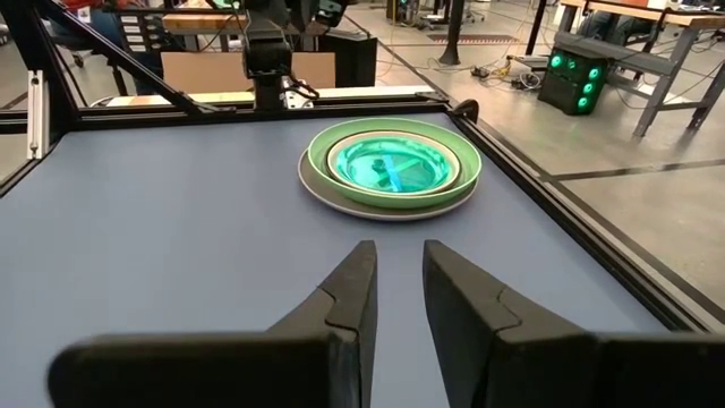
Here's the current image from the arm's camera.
[INFO] closer to camera (point 620,222 vs point 476,75): point 620,222
[INFO] large grey plate (x, y): 339,195
